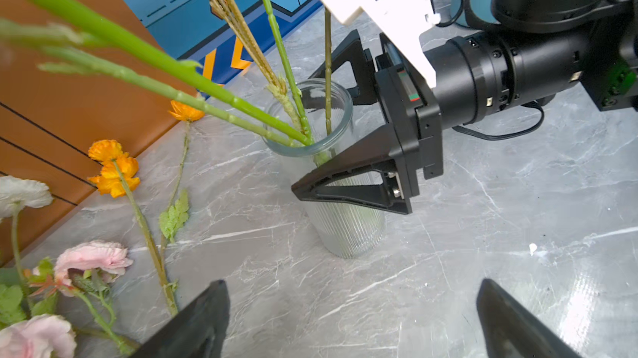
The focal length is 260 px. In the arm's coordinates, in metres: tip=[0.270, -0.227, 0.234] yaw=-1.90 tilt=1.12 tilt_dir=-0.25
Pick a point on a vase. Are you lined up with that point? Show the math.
Vase: at (356, 228)
Going straight down, the gripper lands at: (385, 334)
Gap right in the image: about -0.020 m
Gap up in the image: about 0.083 m
Image right, in the arm's axes = (cos(yaw), sin(yaw)) = (cos(-1.90), sin(-1.90)) = (-0.323, -0.946)
Image up, in the arm's axes = (-sin(yaw), cos(yaw)) = (0.946, -0.323)
Move = gap right * image right + gap up * image up = -0.020 * (-0.323, -0.946) + 0.083 * (0.946, -0.323) = (0.085, -0.008) m
Target = tip + move = (0.270, -0.227) + (0.085, -0.008) = (0.355, -0.235) m
Distance to move = sqrt(0.085^2 + (-0.008)^2) = 0.085 m
Lined up (within 0.02 m)? 0.085 >= 0.02, so no
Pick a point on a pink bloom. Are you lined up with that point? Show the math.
Pink bloom: at (93, 255)
Going straight down, the gripper lands at: (385, 334)
Gap right in the image: about -0.354 m
Gap up in the image: about 0.079 m
Image right, in the arm's axes = (cos(yaw), sin(yaw)) = (cos(-1.90), sin(-1.90)) = (-0.323, -0.946)
Image up, in the arm's axes = (-sin(yaw), cos(yaw)) = (0.946, -0.323)
Move = gap right * image right + gap up * image up = -0.354 * (-0.323, -0.946) + 0.079 * (0.946, -0.323) = (0.189, 0.309) m
Target = tip + move = (0.270, -0.227) + (0.189, 0.309) = (0.459, 0.082) m
Distance to move = sqrt(0.189^2 + 0.309^2) = 0.362 m
Lined up (within 0.02 m)? 0.362 >= 0.02, so no
